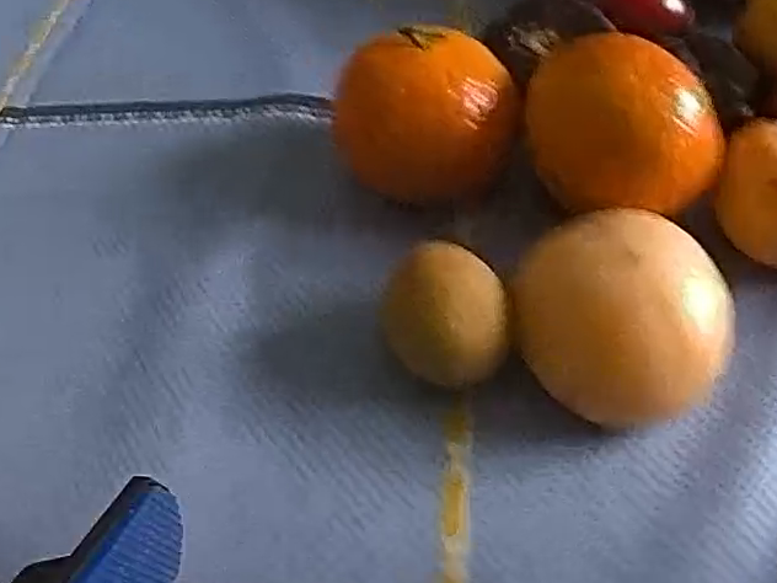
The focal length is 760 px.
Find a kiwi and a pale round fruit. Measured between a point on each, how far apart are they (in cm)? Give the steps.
Kiwi: pixel (444, 315), depth ≈ 14.7 cm
Pale round fruit: pixel (622, 317), depth ≈ 14.2 cm
Difference in the image plane ≈ 3.4 cm
Depth difference = 14.7 - 14.2 = 0.5 cm
Total distance = √(difference in the image plane² + depth difference²) = √(3.4² + 0.5²) = 3.4 cm
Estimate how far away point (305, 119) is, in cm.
21.2
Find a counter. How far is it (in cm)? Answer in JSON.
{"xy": [17, 194], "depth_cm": 19.0}
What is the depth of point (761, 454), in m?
0.153
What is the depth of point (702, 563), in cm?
13.8
